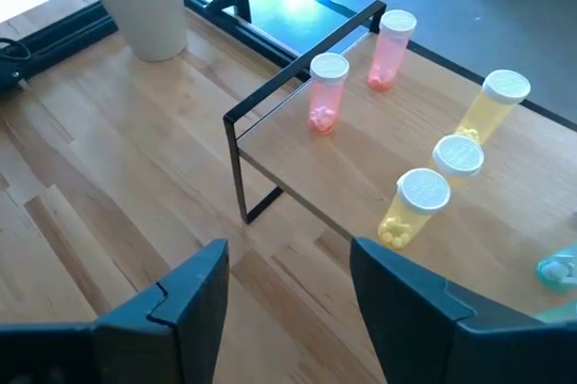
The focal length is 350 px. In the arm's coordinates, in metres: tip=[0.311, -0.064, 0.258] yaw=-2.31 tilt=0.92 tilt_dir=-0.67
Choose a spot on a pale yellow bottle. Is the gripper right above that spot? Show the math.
Pale yellow bottle: pixel (505, 89)
Spot straight below the gripper: (294, 357)
Error right in the picture ≈ 0.144 m
Error up in the picture ≈ 0.136 m
Picture right, in the arm's axes = (cos(yaw), sin(yaw)) = (cos(-2.31), sin(-2.31)) = (-0.674, -0.739)
Picture up, in the arm's axes = (-sin(yaw), cos(yaw)) = (0.739, -0.674)
Move = error right · picture right + error up · picture up = 0.144 · (-0.674, -0.739) + 0.136 · (0.739, -0.674) = (0.003, -0.198) m
Target = tip + move = (0.311, -0.064) + (0.003, -0.198) = (0.314, -0.262) m
Length of the move = √(0.003² + (-0.198)²) = 0.198 m
Lined up (within 0.02 m)? 0.198 ≥ 0.02, so no
